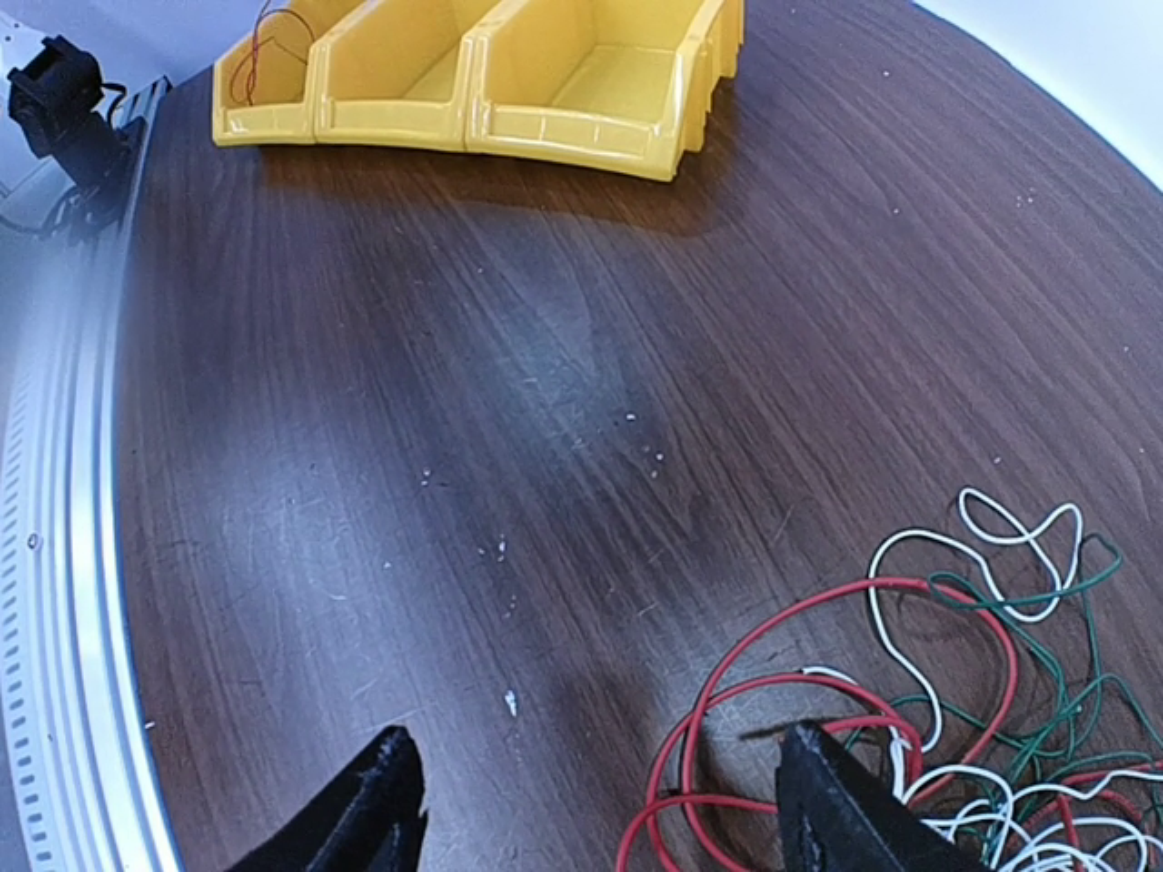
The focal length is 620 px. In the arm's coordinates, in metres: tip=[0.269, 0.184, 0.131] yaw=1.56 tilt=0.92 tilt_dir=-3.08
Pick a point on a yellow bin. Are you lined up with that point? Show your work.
Yellow bin: at (591, 82)
Spot straight below the gripper: (637, 750)
Gap right in the picture ~ -0.007 m
Gap up in the picture ~ 0.389 m
Picture right, in the arm's axes = (cos(yaw), sin(yaw)) = (cos(1.56), sin(1.56)) = (0.011, 1.000)
Picture up, in the arm's axes = (-sin(yaw), cos(yaw)) = (-1.000, 0.011)
Move = gap right * picture right + gap up * picture up = -0.007 * (0.011, 1.000) + 0.389 * (-1.000, 0.011) = (-0.389, -0.003) m
Target = tip + move = (0.269, 0.184) + (-0.389, -0.003) = (-0.120, 0.181) m
Length of the move = sqrt((-0.389)**2 + (-0.003)**2) = 0.389 m
Lined up (within 0.02 m)? 0.389 >= 0.02, so no
